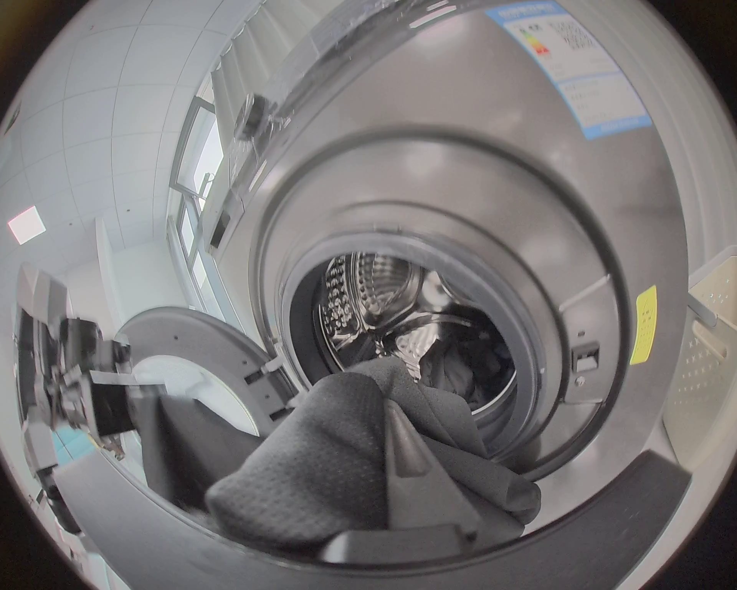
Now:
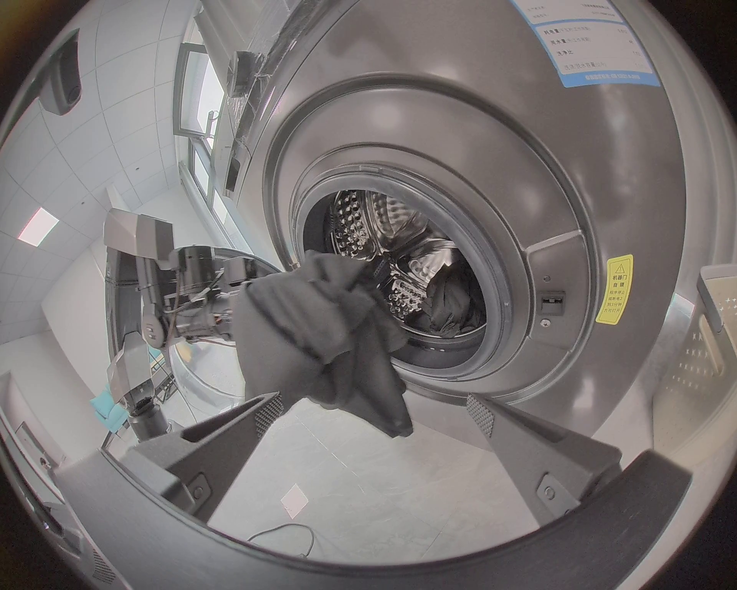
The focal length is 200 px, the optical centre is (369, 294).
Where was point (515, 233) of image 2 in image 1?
[547, 290]
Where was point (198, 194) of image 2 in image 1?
[181, 252]
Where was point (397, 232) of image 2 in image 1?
[383, 308]
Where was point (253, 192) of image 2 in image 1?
[238, 251]
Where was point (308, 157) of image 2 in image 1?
[309, 215]
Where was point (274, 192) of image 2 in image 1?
[263, 254]
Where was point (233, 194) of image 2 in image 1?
[216, 252]
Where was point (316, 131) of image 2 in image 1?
[322, 187]
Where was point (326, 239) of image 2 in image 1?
[314, 313]
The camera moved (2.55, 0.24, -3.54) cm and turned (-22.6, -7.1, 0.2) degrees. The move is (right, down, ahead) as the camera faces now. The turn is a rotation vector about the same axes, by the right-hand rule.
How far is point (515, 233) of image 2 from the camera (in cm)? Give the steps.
Match in image 1: (547, 290)
Lens distortion: too large to triangulate
Depth by eye ≈ 11.2 cm
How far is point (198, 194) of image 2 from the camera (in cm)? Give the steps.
Match in image 1: (181, 252)
Lens distortion: too large to triangulate
Depth by eye ≈ 240.5 cm
